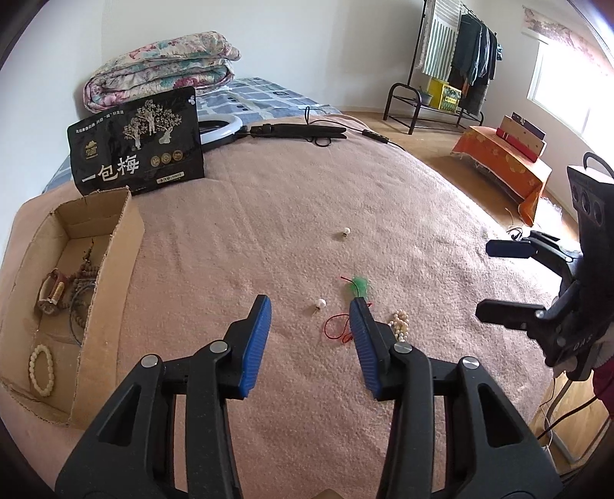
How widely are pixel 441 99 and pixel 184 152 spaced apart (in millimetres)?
2191

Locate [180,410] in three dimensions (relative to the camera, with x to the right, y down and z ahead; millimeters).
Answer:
(-102, 134, 132)

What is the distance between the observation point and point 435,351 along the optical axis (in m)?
0.189

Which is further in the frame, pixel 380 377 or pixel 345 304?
pixel 345 304

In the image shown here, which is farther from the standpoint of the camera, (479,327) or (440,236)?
(440,236)

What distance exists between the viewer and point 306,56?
1326 millimetres

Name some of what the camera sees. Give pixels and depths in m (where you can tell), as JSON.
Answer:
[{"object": "open cardboard box", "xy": [111, 246], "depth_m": 0.158}, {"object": "folded floral quilt", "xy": [161, 61]}, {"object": "red cord", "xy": [335, 326]}, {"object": "black snack bag", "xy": [137, 142], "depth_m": 0.267}, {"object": "loose pearl", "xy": [320, 304], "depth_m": 0.212}, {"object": "ring light", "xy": [220, 129]}]

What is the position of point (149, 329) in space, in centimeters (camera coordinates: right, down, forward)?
(-14.7, 8.1, 17.4)

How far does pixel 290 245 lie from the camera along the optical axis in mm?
265

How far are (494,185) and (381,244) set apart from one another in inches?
64.85

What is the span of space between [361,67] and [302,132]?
5.549 ft

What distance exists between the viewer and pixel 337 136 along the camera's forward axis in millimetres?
492

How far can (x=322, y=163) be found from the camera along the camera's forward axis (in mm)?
411

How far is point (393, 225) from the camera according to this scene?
308 millimetres

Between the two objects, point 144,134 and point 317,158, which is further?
point 317,158

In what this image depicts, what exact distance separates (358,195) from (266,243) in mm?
165

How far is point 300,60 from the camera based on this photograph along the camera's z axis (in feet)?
4.393

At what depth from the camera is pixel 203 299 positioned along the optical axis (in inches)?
8.07
